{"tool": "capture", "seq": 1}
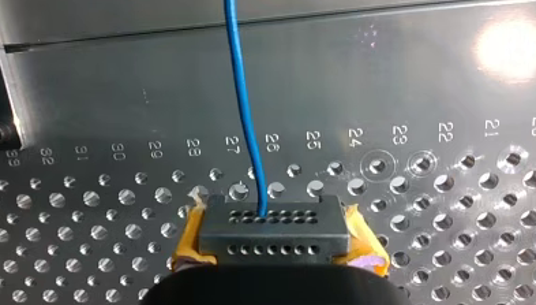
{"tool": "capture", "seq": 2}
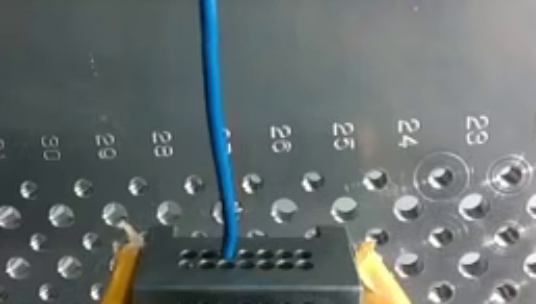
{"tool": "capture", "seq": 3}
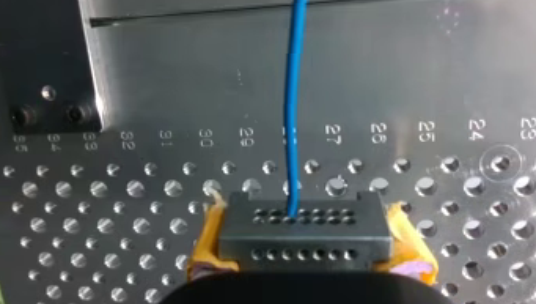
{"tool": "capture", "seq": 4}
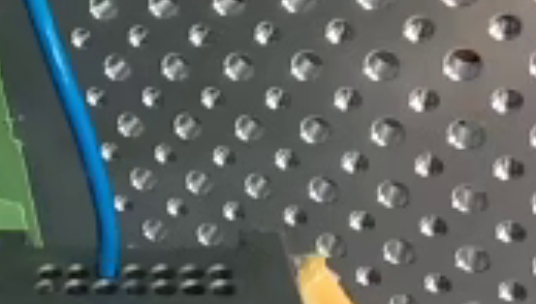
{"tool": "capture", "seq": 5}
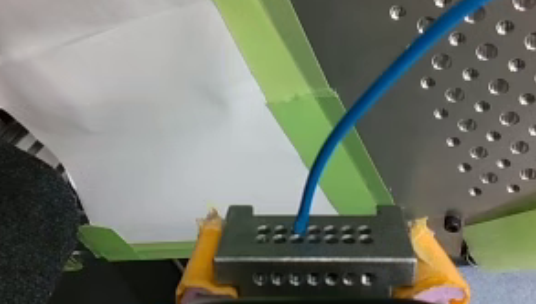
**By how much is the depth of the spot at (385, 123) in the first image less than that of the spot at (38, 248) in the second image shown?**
3.3 centimetres

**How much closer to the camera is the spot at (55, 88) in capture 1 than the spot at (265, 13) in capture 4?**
5.3 centimetres

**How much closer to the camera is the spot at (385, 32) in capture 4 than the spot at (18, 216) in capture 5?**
21.9 centimetres

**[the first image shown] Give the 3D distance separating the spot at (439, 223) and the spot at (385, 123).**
About 5.8 centimetres

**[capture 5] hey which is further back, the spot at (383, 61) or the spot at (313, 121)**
The spot at (313, 121)

